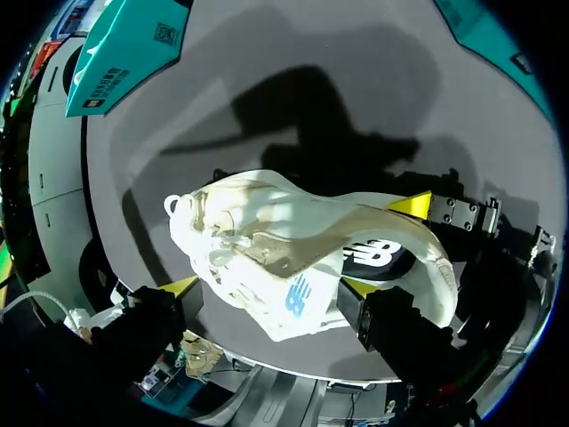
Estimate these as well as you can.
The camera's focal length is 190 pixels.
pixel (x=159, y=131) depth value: 0.24m
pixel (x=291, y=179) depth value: 0.19m
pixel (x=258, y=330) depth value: 0.29m
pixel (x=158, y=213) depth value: 0.29m
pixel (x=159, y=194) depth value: 0.28m
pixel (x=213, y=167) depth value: 0.22m
